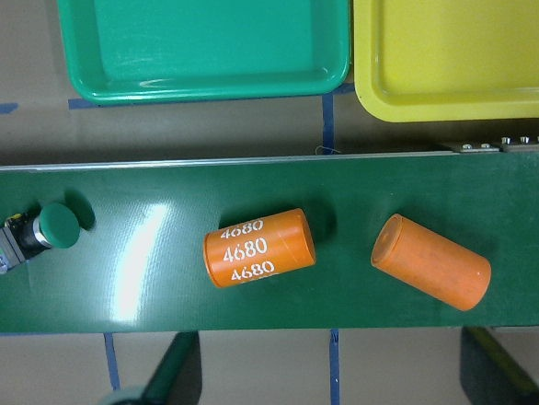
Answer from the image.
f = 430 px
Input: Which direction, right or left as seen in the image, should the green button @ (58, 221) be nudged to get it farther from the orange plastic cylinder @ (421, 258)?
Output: Left.
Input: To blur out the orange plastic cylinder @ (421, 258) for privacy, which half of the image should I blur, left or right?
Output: Right.
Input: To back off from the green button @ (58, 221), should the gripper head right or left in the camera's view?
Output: Right.
